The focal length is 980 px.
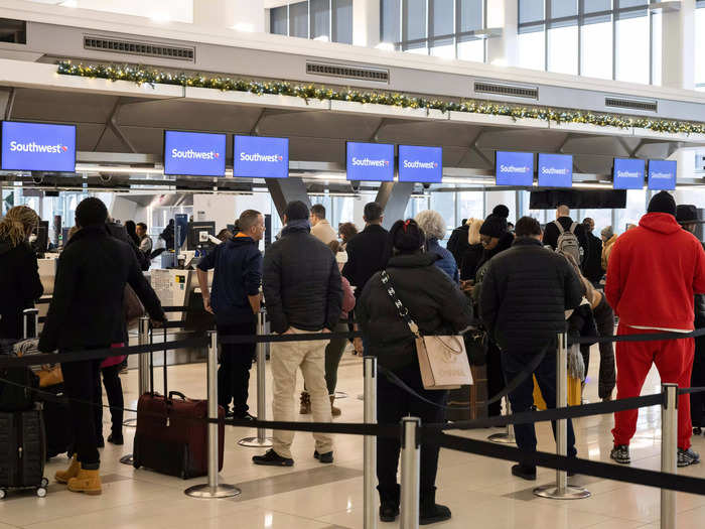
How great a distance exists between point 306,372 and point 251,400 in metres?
2.69

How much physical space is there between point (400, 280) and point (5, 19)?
22.5 feet

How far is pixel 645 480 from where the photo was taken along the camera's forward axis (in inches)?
110

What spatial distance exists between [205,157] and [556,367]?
6.71 meters

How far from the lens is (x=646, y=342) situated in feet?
19.8

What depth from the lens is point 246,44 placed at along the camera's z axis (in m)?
11.7

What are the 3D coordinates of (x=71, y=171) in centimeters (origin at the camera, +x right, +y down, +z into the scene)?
(-298, -98, 1034)

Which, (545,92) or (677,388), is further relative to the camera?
(545,92)

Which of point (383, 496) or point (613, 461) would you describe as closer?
point (383, 496)

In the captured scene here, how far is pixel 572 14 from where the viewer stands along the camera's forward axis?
84.7 feet

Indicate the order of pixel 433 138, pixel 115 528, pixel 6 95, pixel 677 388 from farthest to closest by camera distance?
1. pixel 433 138
2. pixel 6 95
3. pixel 115 528
4. pixel 677 388

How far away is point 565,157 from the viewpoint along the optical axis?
51.4ft

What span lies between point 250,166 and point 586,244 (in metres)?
4.15

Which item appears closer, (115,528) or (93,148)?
(115,528)

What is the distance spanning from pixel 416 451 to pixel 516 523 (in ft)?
6.00

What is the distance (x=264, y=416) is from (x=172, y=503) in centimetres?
178

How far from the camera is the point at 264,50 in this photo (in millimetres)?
11867

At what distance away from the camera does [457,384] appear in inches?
187

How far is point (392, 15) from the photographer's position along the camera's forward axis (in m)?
30.0

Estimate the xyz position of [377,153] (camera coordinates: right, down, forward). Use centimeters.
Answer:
(33, -149, 1315)

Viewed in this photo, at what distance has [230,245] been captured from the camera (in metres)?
7.49

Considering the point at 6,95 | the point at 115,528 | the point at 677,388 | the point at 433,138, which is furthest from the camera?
the point at 433,138

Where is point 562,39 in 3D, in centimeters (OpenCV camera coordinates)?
(563, -602, 2616)
